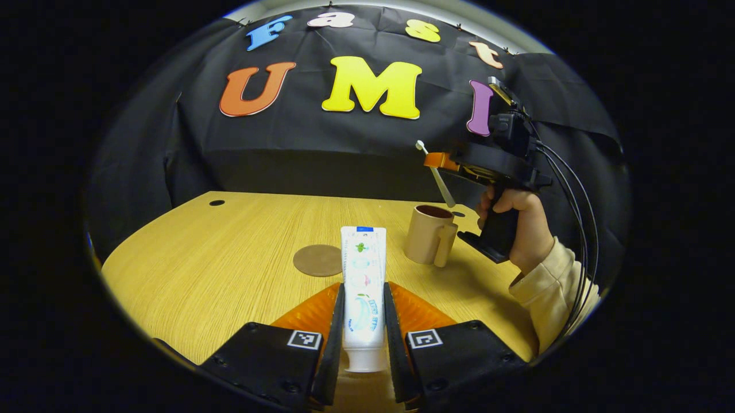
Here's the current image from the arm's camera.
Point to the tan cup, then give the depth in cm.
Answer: (428, 235), 27.5 cm
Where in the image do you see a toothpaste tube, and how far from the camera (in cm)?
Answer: (363, 287), 12.4 cm
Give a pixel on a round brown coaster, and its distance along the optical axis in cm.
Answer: (317, 260), 27.3 cm
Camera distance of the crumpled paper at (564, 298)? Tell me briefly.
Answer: This photo doesn't show any crumpled paper.
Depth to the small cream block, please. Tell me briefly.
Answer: There isn't a small cream block in this view.
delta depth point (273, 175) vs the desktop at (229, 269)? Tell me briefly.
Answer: The range offset of point (273, 175) beyond the desktop at (229, 269) is 35.1 cm.
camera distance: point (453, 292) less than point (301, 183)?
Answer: yes
